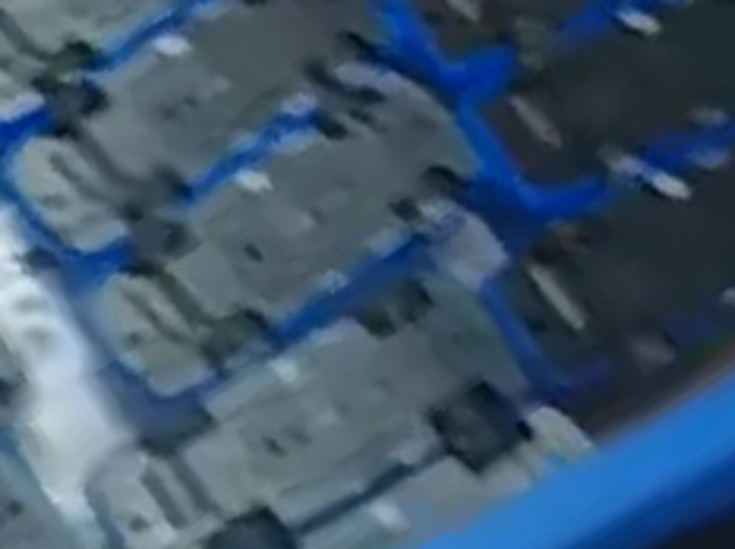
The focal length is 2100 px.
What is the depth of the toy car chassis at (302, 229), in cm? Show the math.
Edge pixels: (119, 362), (442, 106)
Actual size ≈ 12.5 cm
Size in pixels = √((442 - 119)² + (362 - 106)²) = 412 px
Distance from the camera = focal length · actual size / size in pixels = 2100 · 12.5 / 412 = 63.7 cm
